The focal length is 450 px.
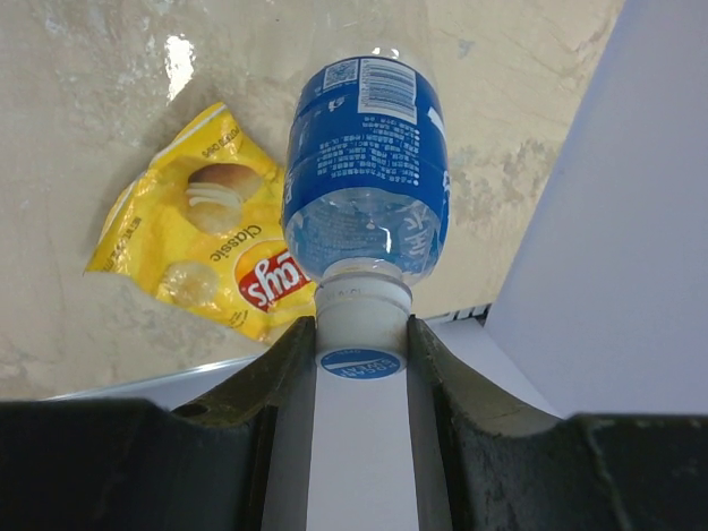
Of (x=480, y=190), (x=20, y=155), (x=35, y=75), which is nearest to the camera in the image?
(x=35, y=75)

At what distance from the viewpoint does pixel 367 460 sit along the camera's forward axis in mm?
482

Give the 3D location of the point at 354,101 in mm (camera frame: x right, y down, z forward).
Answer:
(0, -58, 159)

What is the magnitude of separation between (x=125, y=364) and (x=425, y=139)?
406mm

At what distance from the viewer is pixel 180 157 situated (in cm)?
31.8

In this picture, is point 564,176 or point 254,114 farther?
point 564,176

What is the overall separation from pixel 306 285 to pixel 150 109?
0.192 metres

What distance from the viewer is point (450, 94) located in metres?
0.412

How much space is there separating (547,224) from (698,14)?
252 millimetres

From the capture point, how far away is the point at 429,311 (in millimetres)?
605

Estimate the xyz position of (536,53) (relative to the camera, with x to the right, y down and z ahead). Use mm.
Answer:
(176, -204, 423)

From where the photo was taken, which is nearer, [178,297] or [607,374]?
[178,297]

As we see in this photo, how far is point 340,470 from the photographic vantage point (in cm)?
7.5

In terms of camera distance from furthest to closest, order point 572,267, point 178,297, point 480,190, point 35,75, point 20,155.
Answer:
point 572,267 > point 480,190 > point 178,297 > point 20,155 > point 35,75

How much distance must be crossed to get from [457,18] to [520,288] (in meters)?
0.376

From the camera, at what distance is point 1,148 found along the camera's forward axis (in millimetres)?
296

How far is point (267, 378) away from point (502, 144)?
0.451 meters

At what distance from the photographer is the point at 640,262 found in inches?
18.22

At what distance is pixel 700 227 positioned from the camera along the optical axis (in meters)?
0.407

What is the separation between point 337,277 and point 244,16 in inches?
9.85

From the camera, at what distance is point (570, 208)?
529mm

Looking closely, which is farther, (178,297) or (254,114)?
(178,297)

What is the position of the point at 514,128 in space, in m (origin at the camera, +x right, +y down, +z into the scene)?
(0.171, -0.146, 0.469)
